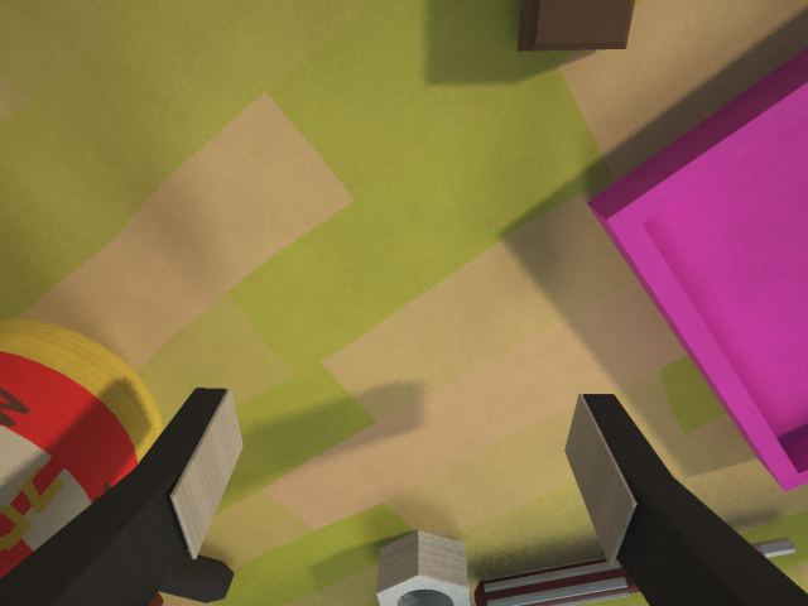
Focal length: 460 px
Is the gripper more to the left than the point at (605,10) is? Yes
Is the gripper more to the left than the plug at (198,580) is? No
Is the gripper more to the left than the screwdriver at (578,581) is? Yes
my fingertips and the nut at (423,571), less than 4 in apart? Yes
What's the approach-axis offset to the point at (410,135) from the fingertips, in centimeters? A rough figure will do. Around 3 cm to go.
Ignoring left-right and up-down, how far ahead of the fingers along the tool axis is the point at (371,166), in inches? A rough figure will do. Estimated 1 in.
